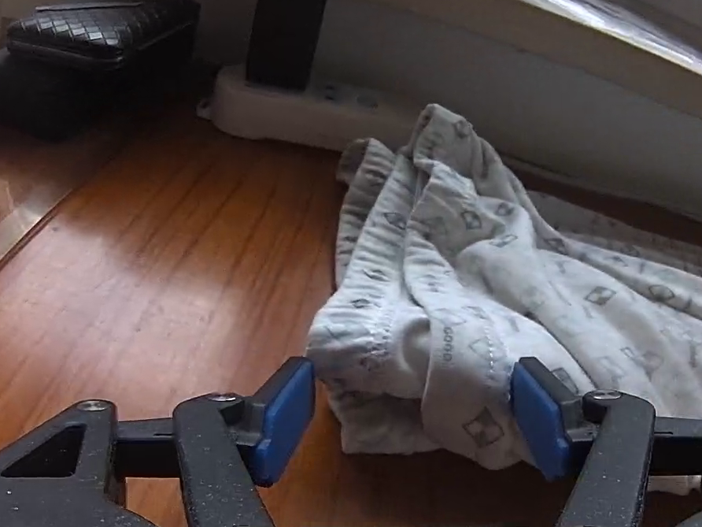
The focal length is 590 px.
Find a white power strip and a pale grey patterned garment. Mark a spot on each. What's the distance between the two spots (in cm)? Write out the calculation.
White power strip: pixel (308, 102), depth ≈ 30.5 cm
Pale grey patterned garment: pixel (482, 288), depth ≈ 19.3 cm
Difference across the image ≈ 11.7 cm
Depth difference = 30.5 − 19.3 = 11.2 cm
Distance = √(difference across the image² + depth difference²) = √(11.7² + 11.2²) = 16.2 cm
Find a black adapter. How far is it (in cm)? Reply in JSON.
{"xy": [289, 23], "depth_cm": 29.0}
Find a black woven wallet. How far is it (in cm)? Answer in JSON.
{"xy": [104, 27], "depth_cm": 24.2}
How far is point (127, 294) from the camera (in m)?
0.187
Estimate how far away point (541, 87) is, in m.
0.347
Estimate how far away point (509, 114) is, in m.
0.356
